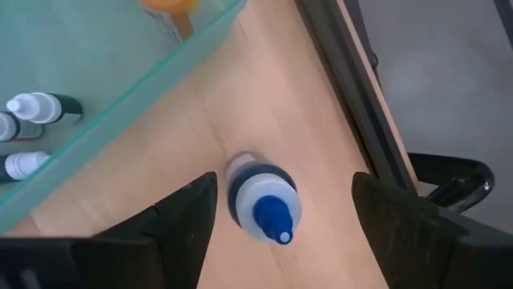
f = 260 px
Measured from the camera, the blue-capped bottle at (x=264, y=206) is 10.0 centimetres away.
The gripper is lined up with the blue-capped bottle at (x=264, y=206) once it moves 0.7 centimetres to the left and 0.2 centimetres down.
